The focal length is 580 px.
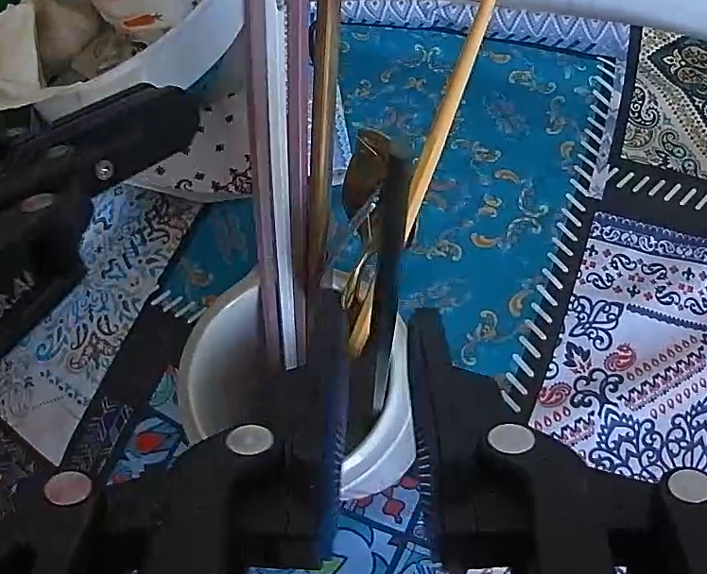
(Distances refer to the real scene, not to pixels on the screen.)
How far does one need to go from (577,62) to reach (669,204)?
107 millimetres

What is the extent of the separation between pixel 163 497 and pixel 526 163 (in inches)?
12.12

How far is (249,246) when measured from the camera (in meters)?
0.354

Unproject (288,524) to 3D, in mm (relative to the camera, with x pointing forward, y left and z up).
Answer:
(75, 9, -33)

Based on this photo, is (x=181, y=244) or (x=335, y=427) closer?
(x=335, y=427)

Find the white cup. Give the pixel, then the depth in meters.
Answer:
[386, 439], 0.199 meters

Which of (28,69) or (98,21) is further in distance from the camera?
(98,21)

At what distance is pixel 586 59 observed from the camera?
1.056 ft

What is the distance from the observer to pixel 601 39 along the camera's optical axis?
296 mm

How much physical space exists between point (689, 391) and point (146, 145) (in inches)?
10.61

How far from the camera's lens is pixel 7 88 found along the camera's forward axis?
0.310 metres

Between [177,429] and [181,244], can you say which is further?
[181,244]

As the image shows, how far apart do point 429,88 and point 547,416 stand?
0.228 metres

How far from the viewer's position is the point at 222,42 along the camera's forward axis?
0.341 metres

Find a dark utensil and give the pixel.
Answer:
[390,241]

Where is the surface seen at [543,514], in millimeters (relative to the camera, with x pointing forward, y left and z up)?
(68, -24, -30)

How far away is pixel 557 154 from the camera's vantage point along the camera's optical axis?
1.091 ft

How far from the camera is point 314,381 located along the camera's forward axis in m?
0.100

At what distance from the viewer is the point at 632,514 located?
0.070 m
